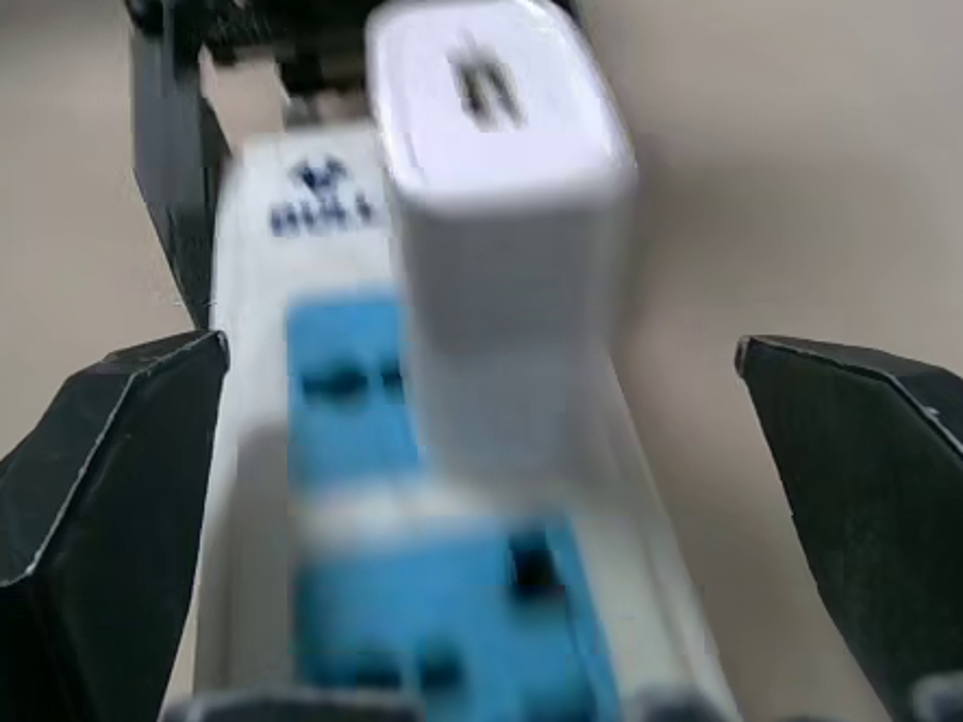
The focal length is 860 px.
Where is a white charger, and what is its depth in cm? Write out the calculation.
Pixel: (505, 142)
Edge pixels: (395, 244), (626, 213)
Apparent size = √((626 − 395)² + (244 − 213)²) = 233 px
Physical size ≈ 2.3 cm
Depth = focal length × physical size ÷ apparent size = 860 × 2.3 ÷ 233 = 8.5 cm
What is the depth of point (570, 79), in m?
0.093
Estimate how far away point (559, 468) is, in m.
0.105
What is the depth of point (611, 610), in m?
0.093
